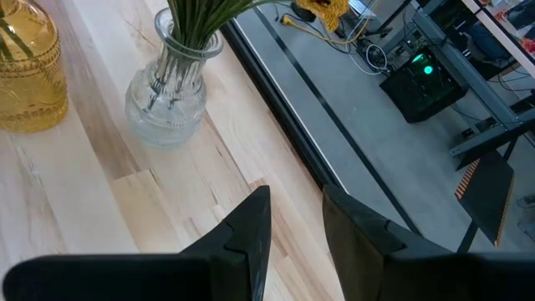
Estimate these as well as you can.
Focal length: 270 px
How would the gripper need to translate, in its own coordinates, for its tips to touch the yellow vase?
It needs 20.0 cm to the left, 1.7 cm up and 11.7 cm forward.
